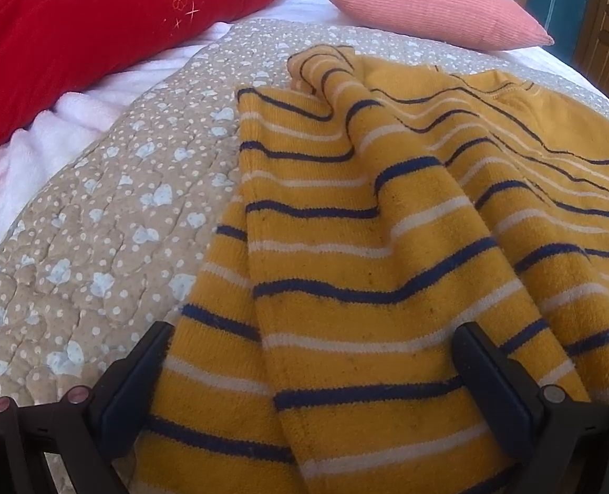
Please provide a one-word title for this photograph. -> Laundry
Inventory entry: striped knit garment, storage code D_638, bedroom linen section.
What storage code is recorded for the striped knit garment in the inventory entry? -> The recorded storage code is D_638.
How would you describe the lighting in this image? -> Soft and fairly even
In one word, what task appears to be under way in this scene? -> Folding
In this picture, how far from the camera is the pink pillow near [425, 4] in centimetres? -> 35.5 cm.
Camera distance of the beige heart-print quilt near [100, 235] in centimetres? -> 12.5 cm.
